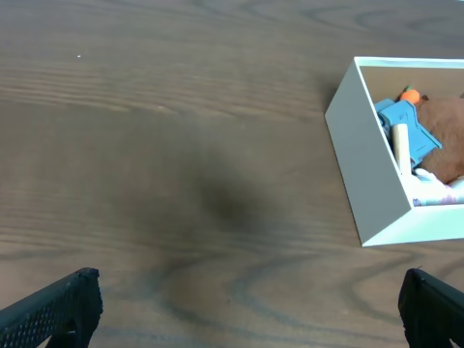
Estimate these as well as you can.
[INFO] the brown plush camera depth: 342 mm
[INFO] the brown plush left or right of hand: right
